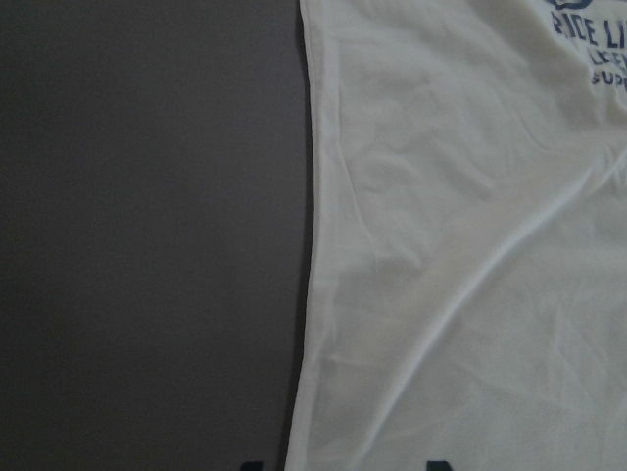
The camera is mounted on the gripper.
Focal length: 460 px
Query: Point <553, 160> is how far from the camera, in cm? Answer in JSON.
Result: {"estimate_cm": 23}
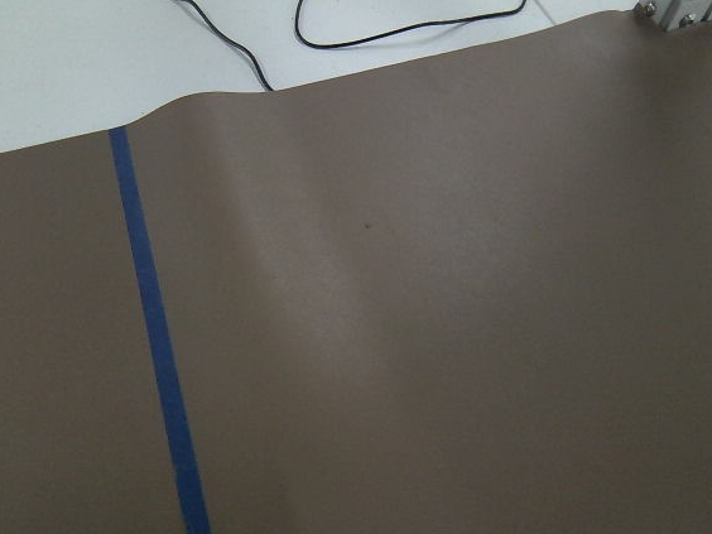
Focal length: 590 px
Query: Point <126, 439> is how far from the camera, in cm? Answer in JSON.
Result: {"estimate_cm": 26}
